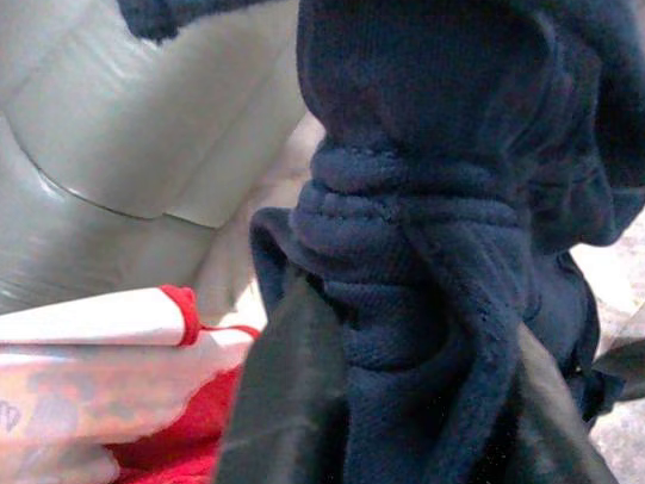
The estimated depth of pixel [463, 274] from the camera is 2.4 in.
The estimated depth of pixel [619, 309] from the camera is 24.4 in.
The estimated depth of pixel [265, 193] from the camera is 34.8 in.
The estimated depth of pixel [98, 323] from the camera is 11.8 in.
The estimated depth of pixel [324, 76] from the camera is 2.5 in.
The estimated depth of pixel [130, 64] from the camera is 21.4 in.
